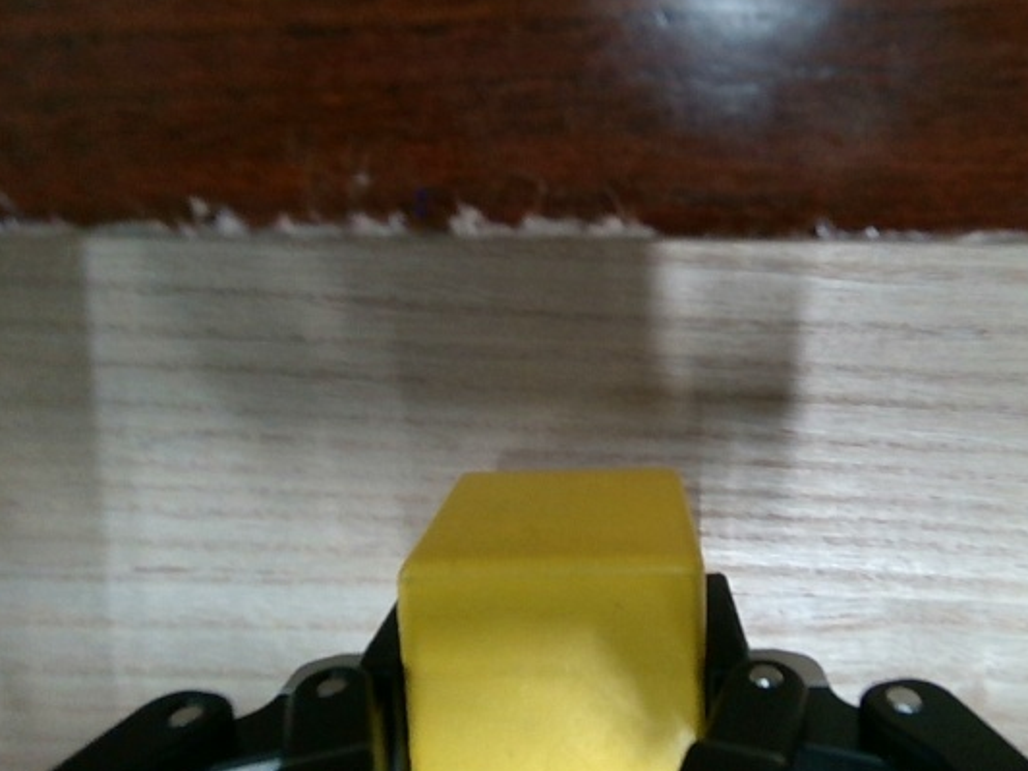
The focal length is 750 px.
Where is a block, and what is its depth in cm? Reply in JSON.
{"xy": [549, 586], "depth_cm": 11.4}
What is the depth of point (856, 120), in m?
0.076
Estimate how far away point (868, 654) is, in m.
0.178
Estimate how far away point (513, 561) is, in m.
0.116
